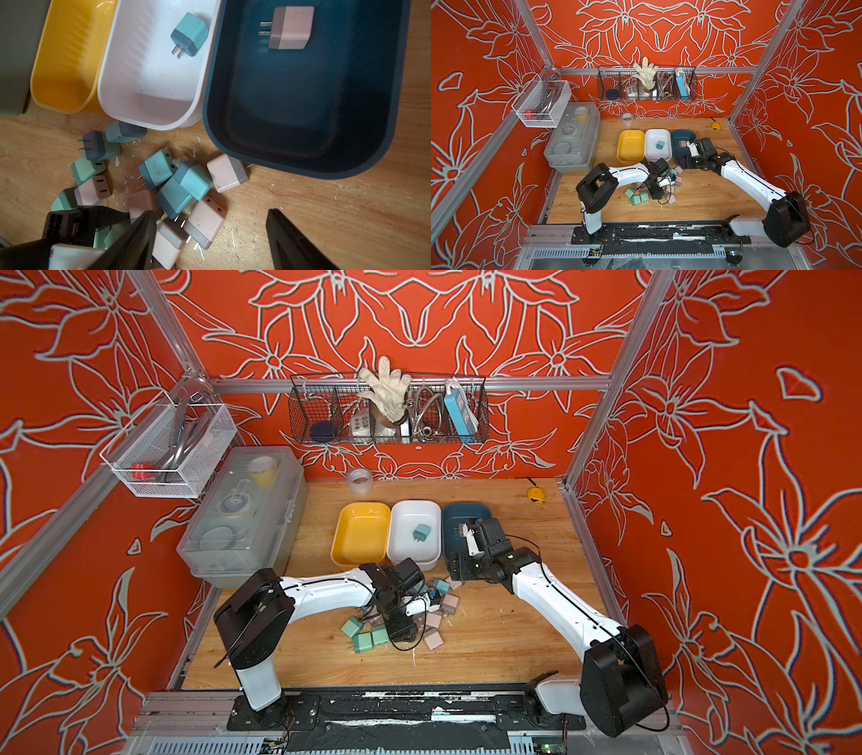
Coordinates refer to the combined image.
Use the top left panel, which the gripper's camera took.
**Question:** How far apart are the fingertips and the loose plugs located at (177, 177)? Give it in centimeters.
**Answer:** 10.9

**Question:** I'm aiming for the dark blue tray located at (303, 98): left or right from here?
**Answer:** right

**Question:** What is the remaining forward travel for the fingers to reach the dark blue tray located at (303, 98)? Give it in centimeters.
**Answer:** 13.4

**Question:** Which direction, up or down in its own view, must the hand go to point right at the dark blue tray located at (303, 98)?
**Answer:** up

